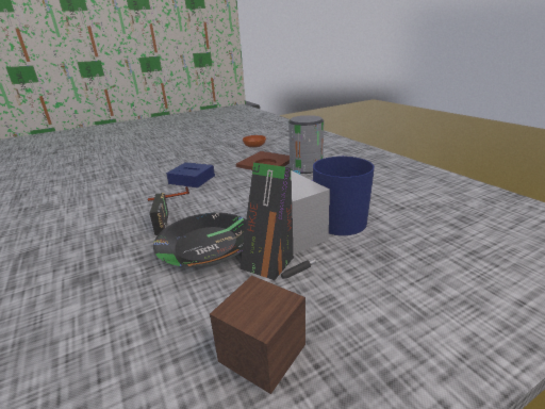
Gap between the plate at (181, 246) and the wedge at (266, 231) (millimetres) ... 6 mm
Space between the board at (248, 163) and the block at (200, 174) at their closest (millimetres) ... 64 mm
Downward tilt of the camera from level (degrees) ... 27 deg
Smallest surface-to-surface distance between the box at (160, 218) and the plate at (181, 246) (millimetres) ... 7 mm
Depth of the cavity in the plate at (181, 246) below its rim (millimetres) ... 11 mm
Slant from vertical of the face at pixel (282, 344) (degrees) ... 0 deg
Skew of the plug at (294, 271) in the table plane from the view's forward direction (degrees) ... 58 deg
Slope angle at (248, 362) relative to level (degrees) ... 90 deg
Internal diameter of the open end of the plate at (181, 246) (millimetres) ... 136 mm
